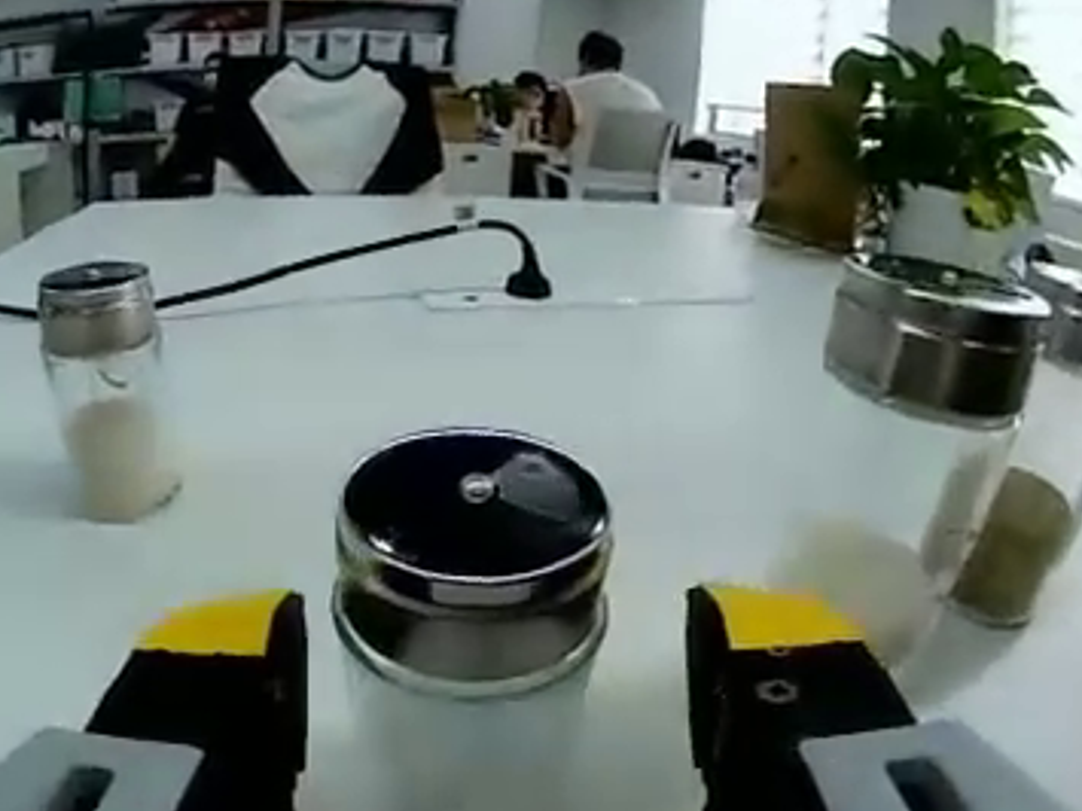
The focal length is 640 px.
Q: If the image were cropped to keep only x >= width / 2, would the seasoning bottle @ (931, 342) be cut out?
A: no
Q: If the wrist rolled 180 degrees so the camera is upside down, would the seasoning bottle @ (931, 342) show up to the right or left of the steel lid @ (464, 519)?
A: left
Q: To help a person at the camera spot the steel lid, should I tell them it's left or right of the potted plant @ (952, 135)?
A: left
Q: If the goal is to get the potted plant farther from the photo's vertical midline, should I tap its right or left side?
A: left
